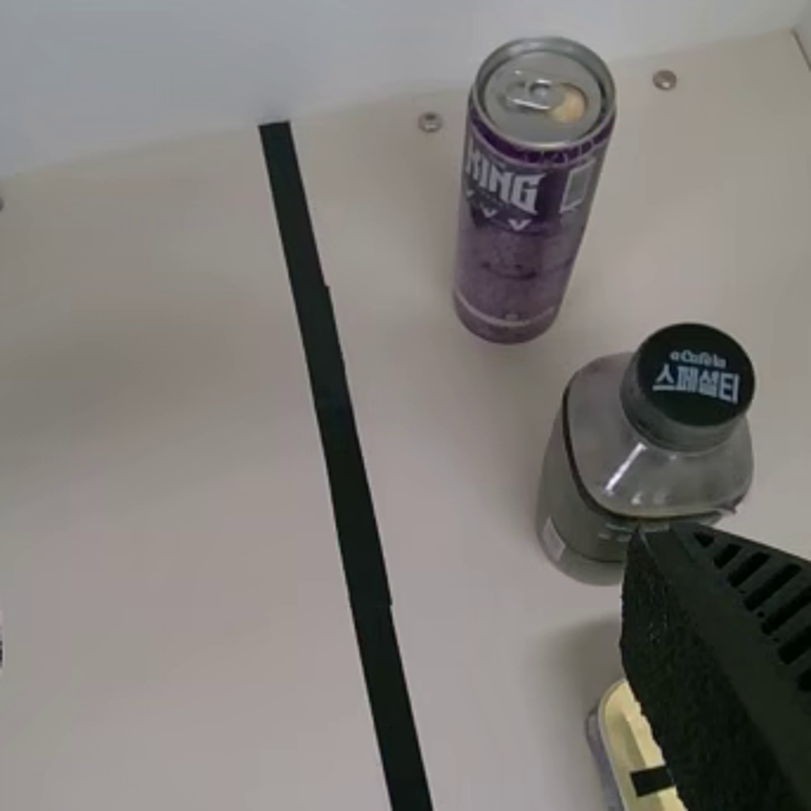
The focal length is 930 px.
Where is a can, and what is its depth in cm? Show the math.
Pixel: (545, 93)
Opposite edges: (465, 183), (592, 196)
Size in the image = √((592 − 465)² + (196 − 183)²) = 128 px
Actual size ≈ 5.2 cm
Distance from the camera = focal length × actual size / size in the image = 930 × 5.2 / 128 = 37.8 cm
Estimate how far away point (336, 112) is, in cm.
54.1
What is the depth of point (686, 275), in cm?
49.7
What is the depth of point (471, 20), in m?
0.497
